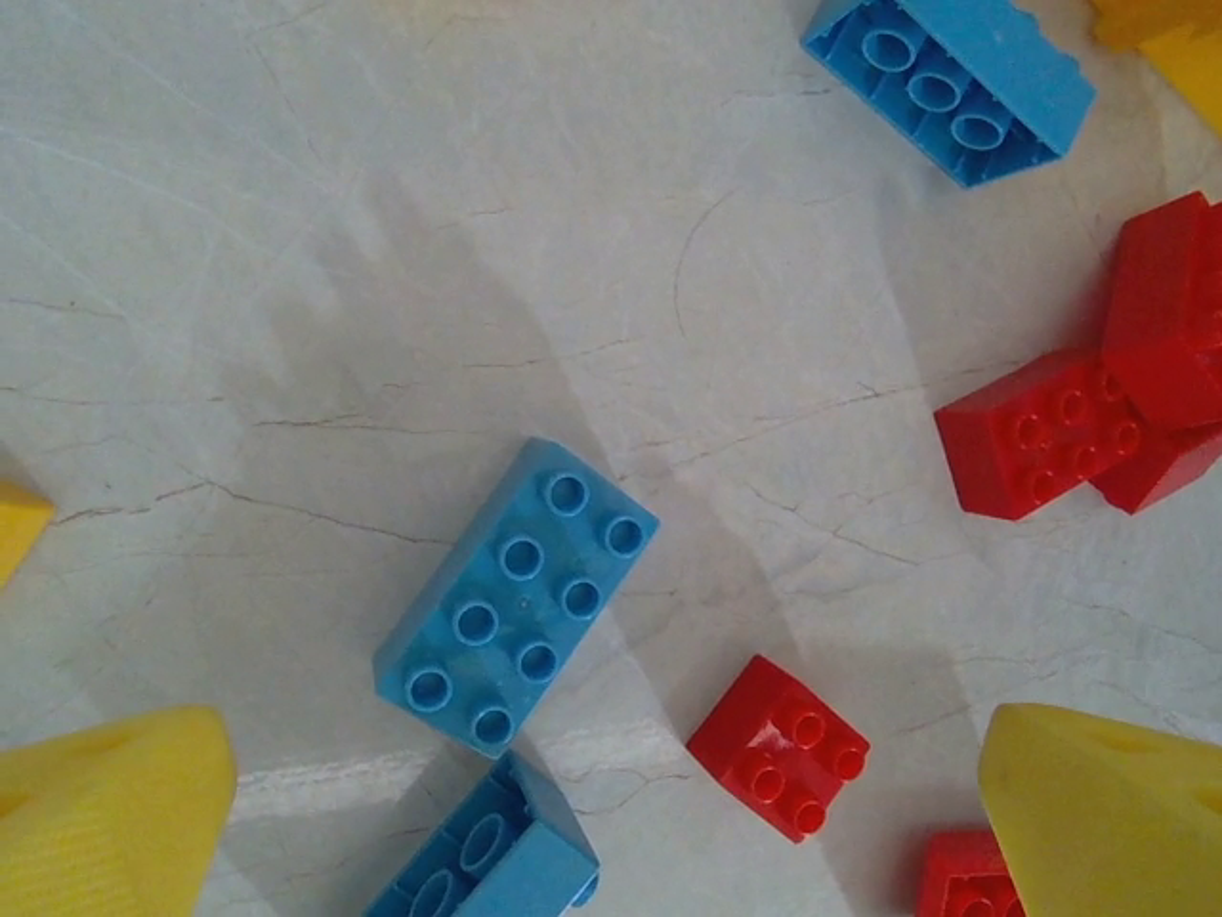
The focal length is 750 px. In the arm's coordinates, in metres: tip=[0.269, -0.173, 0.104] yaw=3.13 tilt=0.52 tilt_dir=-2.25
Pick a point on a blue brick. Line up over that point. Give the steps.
Blue brick: pixel (520, 616)
Going straight down, the gripper lands at: (495, 617)
Error right in the image ≈ 0.006 m
Error up in the image ≈ -0.001 m
Image right, in the arm's axes = (cos(yaw), sin(yaw)) = (cos(3.13), sin(3.13)) = (-1.000, 0.012)
Image up, in the arm's axes = (-sin(yaw), cos(yaw)) = (-0.012, -1.000)
Move = error right × image right + error up × image up = 0.006 × (-1.000, 0.012) + (-0.001) × (-0.012, -1.000) = (-0.006, 0.001) m
New position = tip + move = (0.269, -0.173) + (-0.006, 0.001) = (0.263, -0.172) m
Length of the move = √((-0.006)² + 0.001²) = 0.006 m
Already lined up (within 0.02 m)? 0.006 < 0.02, so yes
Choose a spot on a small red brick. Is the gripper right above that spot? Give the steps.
Small red brick: pixel (779, 746)
Going straight down, the gripper lands at: (495, 617)
Error right in the image ≈ 0.069 m
Error up in the image ≈ -0.039 m
Image right, in the arm's axes = (cos(yaw), sin(yaw)) = (cos(3.13), sin(3.13)) = (-1.000, 0.012)
Image up, in the arm's axes = (-sin(yaw), cos(yaw)) = (-0.012, -1.000)
Move = error right × image right + error up × image up = 0.069 × (-1.000, 0.012) + (-0.039) × (-0.012, -1.000) = (-0.069, 0.040) m
New position = tip + move = (0.269, -0.173) + (-0.069, 0.040) = (0.200, -0.133) m
Length of the move = √((-0.069)² + 0.040²) = 0.080 m
Lined up (within 0.02 m)? 0.080 ≥ 0.02, so no
